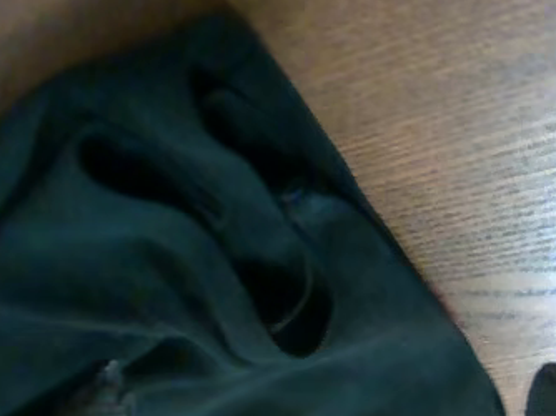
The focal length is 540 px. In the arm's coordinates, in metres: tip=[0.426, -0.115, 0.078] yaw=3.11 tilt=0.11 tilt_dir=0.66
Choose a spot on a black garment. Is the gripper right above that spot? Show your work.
Black garment: at (148, 232)
Spot straight below the gripper: (351, 175)
Offset right in the image ≈ -0.059 m
Offset up in the image ≈ -0.011 m
Image right, in the arm's axes = (cos(yaw), sin(yaw)) = (cos(3.11), sin(3.11)) = (-1.000, 0.032)
Image up, in the arm's axes = (-sin(yaw), cos(yaw)) = (-0.032, -1.000)
Move = offset right × image right + offset up × image up = -0.059 × (-1.000, 0.032) + (-0.011) × (-0.032, -1.000) = (0.059, 0.009) m
New position = tip + move = (0.426, -0.115) + (0.059, 0.009) = (0.485, -0.106) m
Distance to move = √(0.059² + 0.009²) = 0.060 m
Lined up (within 0.02 m)? 0.060 ≥ 0.02, so no
